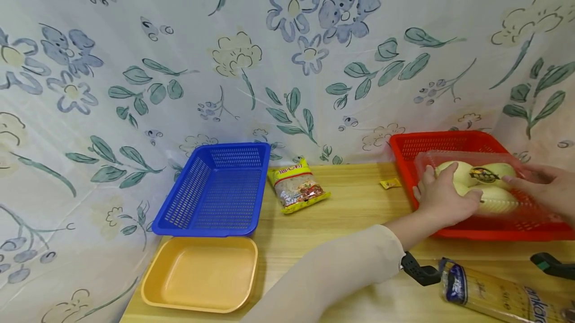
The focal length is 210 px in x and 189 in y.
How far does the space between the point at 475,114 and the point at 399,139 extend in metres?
0.19

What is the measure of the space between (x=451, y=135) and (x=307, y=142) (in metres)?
0.42

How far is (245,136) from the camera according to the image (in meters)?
0.69

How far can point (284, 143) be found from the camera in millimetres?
682

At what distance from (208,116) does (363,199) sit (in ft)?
1.73

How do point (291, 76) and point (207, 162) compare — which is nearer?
point (291, 76)

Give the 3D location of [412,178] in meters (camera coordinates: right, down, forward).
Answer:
(0.315, 0.046, 0.516)

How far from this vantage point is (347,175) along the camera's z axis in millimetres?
673

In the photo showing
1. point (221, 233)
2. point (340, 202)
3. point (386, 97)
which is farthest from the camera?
point (340, 202)

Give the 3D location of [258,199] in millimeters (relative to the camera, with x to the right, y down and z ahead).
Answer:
(-62, 106, 523)

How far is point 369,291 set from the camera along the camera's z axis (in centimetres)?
45.8

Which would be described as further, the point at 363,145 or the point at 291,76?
the point at 363,145

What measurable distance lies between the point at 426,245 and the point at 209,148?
686 millimetres

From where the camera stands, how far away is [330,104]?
0.55 meters

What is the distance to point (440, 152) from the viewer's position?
1.583ft

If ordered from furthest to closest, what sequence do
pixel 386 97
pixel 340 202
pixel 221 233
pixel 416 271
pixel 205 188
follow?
pixel 205 188 > pixel 340 202 > pixel 386 97 > pixel 221 233 > pixel 416 271

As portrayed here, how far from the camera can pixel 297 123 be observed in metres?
0.61

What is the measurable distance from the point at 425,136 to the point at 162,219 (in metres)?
0.78

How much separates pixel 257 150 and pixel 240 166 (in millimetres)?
104

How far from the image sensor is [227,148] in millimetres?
729

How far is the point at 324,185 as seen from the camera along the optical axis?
651 millimetres

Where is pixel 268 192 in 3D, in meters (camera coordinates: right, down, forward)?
(-0.046, 0.111, 0.665)

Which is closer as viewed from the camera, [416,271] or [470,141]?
[416,271]
